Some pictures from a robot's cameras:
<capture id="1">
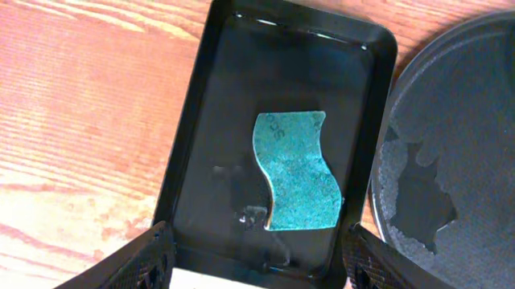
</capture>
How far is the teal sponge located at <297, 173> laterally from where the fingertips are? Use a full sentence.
The side offset from the fingertips to the teal sponge located at <297, 173> works out to 0.039 m right.
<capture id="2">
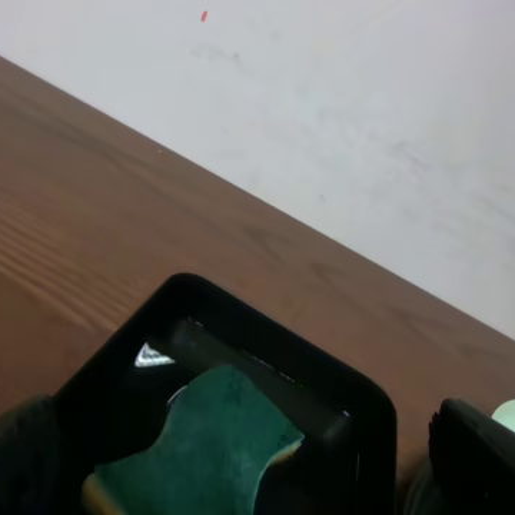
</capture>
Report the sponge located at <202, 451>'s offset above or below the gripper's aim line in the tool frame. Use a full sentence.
Aligning the fingers with the sponge located at <202, 451>, as seen in the wrist camera, takes a vertical move of 0.127 m down.
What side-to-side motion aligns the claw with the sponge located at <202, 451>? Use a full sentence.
To be in line with the sponge located at <202, 451>, the fingertips should slide 0.023 m left.
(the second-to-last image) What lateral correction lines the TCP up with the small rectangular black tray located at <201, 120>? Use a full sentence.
Centering the tool tip on the small rectangular black tray located at <201, 120> calls for a sideways translation of 0.062 m left.
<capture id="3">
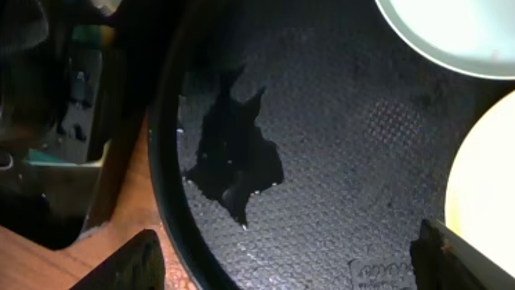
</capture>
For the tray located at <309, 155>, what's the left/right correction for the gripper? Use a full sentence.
The horizontal offset in the image from the tool tip to the tray located at <309, 155> is 0.022 m right.
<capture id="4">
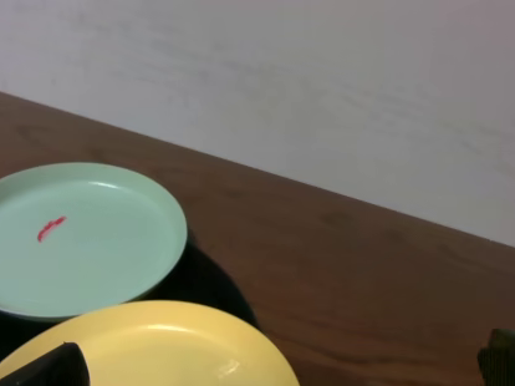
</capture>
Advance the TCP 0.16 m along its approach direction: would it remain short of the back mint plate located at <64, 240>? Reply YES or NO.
YES
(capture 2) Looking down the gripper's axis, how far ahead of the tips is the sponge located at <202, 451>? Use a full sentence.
The sponge located at <202, 451> lies ahead of the gripper tips, along the gripper axis, by 0.105 m.
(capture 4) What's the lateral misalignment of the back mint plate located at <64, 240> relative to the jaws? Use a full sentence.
Laterally, the back mint plate located at <64, 240> lies away from the gripper tips by 0.182 m left.
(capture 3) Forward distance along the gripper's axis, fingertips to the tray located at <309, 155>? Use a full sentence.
The fingertips would draw level with the tray located at <309, 155> after a forward move of 0.212 m.
